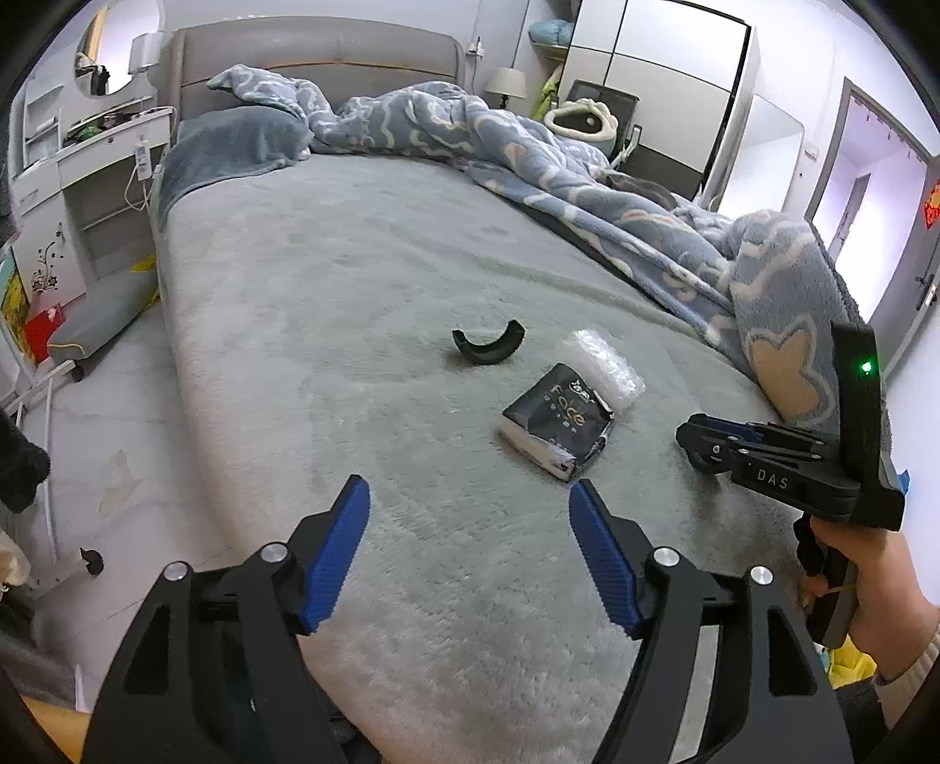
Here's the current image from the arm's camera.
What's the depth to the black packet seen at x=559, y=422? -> About 20.8 cm from the camera.
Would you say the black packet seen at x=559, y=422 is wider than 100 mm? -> Nope.
